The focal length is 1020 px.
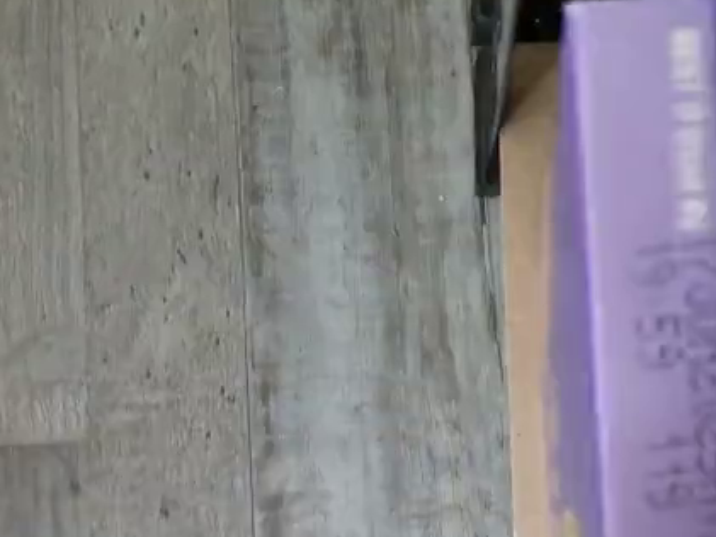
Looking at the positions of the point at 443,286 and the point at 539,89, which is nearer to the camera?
the point at 539,89

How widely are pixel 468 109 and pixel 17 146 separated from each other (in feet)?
0.531

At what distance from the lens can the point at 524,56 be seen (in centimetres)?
29.8

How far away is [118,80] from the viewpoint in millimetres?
382

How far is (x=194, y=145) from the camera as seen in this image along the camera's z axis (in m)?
0.377

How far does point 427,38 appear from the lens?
1.231 feet

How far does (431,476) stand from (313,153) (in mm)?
123

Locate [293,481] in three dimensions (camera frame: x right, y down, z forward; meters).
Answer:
(-0.023, 0.076, 0.362)

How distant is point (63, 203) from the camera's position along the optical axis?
0.379 metres

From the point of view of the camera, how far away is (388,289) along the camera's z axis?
367mm

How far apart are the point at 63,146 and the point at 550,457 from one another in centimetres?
22.5

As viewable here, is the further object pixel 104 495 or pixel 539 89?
pixel 104 495

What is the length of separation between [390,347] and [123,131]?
0.123m

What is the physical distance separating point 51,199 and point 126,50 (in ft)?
0.197

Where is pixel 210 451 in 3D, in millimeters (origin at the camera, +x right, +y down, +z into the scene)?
(-52, 65, 366)

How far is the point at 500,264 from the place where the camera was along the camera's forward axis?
1.198 feet

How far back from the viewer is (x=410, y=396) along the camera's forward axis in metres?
0.363

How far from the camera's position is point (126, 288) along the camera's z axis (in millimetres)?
374

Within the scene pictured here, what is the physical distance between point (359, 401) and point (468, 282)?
0.058 metres

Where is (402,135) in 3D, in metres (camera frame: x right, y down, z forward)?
(0.016, -0.048, 0.372)
